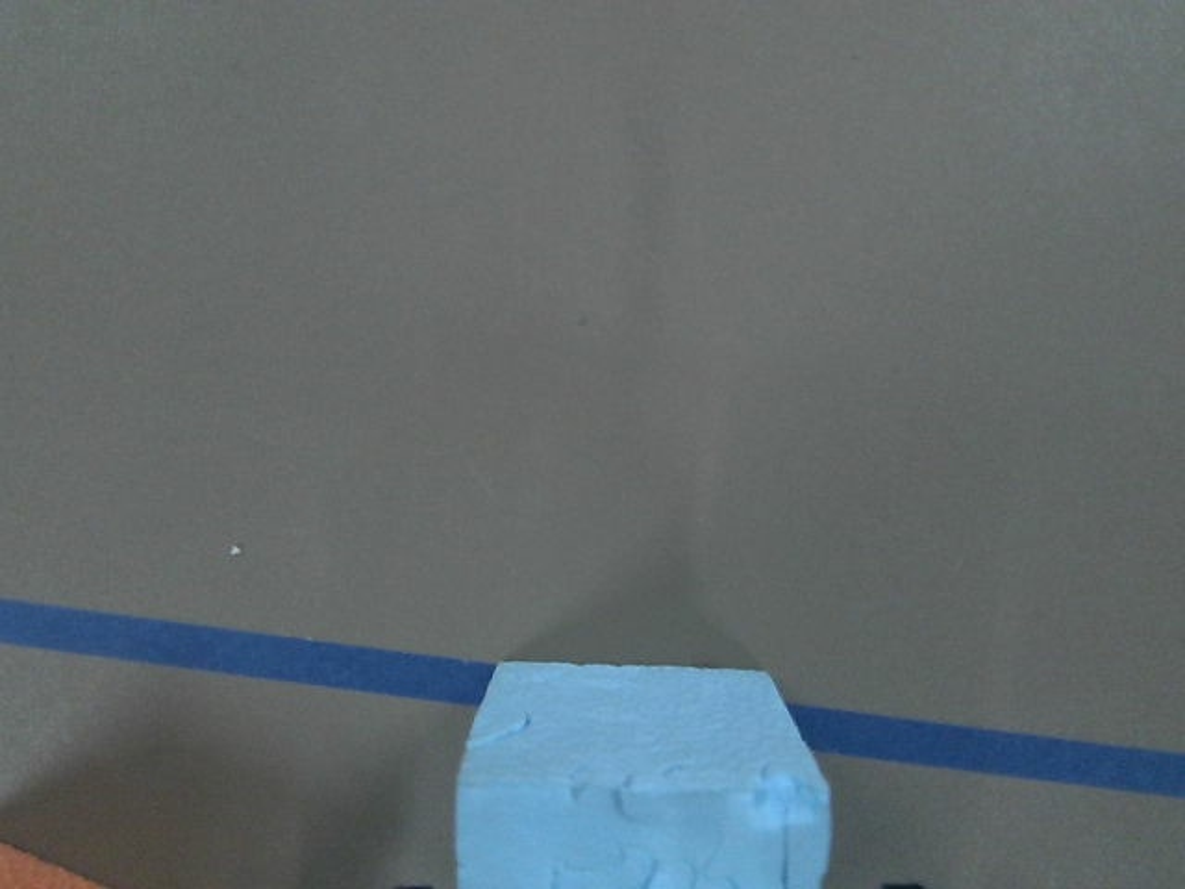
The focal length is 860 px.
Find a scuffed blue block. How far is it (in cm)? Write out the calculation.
Location: (611, 776)
Endpoints: (460, 776), (821, 776)
Span in the image = 821 - 460 = 361 px
True span ≈ 5.6 cm
Distance = focal length * true span / span in the image = 860 * 5.6 / 361 = 13.3 cm
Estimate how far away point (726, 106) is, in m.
0.178
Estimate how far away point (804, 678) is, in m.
0.186
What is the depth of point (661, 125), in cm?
17.9
